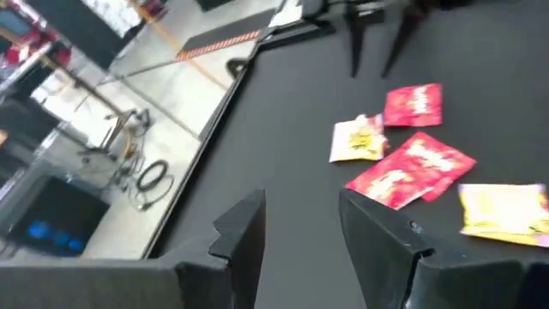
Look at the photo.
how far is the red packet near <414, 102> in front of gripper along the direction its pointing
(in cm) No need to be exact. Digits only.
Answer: 33
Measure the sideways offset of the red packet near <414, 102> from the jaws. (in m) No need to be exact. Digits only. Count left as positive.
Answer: -0.20
